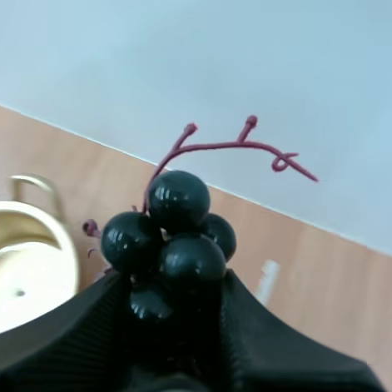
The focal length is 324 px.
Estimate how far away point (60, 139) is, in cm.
43.0
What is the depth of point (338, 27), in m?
0.16
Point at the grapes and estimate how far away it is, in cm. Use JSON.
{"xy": [178, 209], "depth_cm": 10.5}
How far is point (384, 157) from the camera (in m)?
0.23
